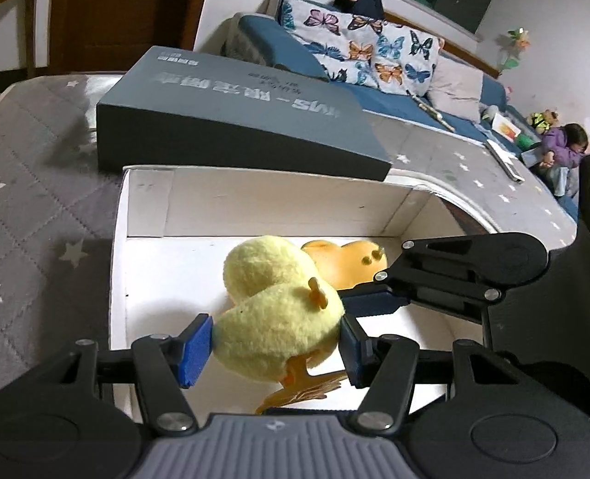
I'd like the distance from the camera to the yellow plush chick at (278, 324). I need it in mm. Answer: 135 millimeters
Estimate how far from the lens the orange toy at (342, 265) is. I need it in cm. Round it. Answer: 23 centimeters
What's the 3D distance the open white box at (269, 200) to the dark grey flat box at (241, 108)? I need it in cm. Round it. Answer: 10 centimeters
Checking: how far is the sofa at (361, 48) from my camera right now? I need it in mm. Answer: 1711 millimeters
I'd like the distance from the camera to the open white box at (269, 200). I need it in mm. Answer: 258 millimeters
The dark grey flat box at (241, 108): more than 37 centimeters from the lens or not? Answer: no
